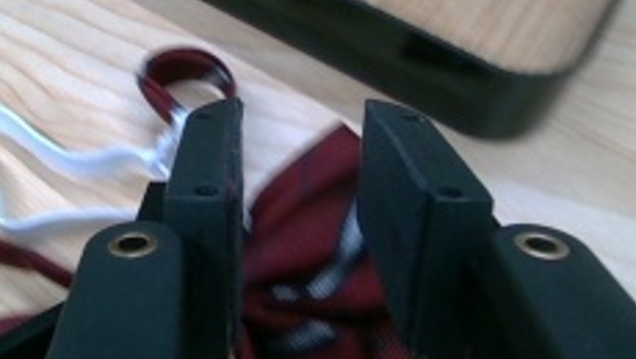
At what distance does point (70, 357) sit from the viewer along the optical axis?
0.177 feet

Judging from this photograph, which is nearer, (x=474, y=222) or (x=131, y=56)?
(x=474, y=222)

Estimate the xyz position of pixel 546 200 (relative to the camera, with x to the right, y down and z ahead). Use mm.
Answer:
(59, 5, 166)

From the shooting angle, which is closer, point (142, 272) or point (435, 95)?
point (142, 272)

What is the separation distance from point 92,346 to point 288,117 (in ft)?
0.413

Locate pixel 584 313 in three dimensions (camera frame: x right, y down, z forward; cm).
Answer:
(2.6, 1.3, 6.4)

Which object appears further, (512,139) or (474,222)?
(512,139)

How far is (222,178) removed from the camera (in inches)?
3.11

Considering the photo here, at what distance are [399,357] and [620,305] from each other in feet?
0.258

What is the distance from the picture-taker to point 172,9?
0.197 metres

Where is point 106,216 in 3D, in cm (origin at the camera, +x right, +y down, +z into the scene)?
(-5.7, 1.0, 15.8)

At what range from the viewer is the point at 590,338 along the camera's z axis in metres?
0.061

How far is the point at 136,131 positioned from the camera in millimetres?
172

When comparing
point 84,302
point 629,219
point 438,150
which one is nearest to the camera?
point 84,302

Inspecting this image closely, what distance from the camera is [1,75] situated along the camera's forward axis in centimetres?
18.0

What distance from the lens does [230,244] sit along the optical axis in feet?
0.258

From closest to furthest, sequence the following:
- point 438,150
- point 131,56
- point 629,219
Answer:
point 438,150 → point 629,219 → point 131,56

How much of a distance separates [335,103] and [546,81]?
2.28 inches

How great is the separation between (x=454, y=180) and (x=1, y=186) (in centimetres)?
13.3

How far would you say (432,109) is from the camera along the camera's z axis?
0.565 feet

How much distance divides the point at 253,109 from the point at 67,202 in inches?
2.33

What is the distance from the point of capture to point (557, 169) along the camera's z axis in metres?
0.170
